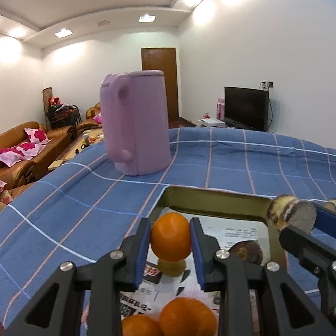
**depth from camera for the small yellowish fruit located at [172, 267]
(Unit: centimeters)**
14.8 centimeters

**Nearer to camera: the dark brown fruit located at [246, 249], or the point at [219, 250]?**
the point at [219, 250]

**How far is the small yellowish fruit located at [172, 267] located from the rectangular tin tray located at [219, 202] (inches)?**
4.3 inches

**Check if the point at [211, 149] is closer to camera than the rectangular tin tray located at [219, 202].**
no

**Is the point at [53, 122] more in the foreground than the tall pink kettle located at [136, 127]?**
no

